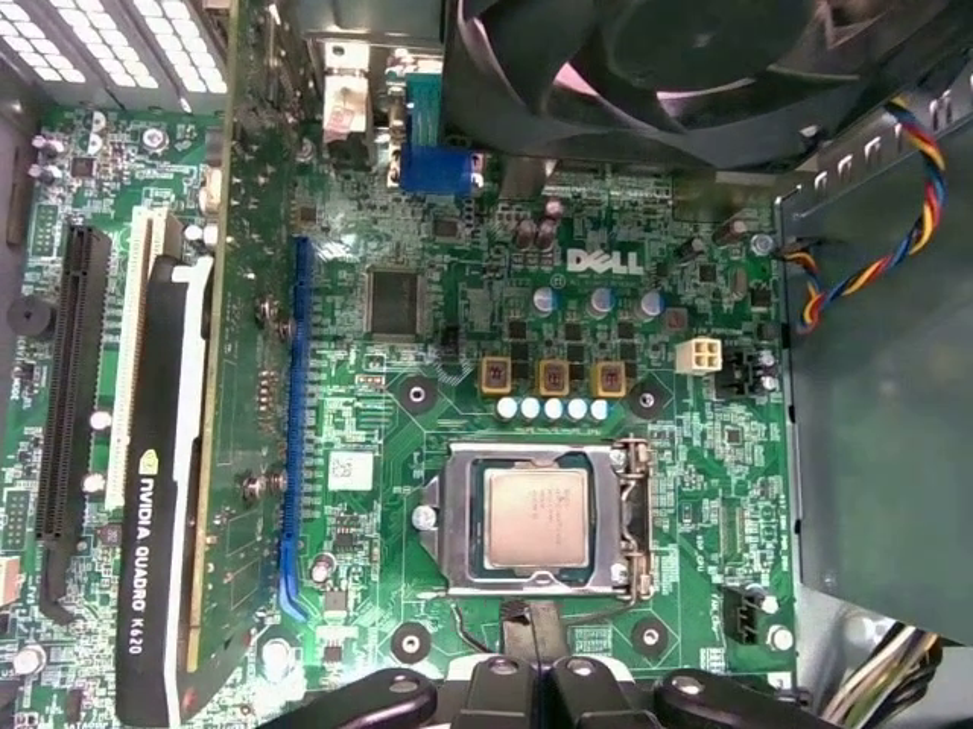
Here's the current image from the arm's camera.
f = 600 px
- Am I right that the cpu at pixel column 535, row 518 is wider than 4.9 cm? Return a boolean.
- False
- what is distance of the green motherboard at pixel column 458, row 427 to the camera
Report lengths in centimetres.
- I'd estimate 19.0 cm.
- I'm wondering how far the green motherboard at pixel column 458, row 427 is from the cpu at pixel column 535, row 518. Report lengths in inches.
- 1.5 in or so.
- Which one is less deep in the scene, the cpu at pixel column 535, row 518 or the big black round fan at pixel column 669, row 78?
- Closer: the big black round fan
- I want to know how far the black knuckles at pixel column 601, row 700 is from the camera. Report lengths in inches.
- Somewhere near 3.6 in.
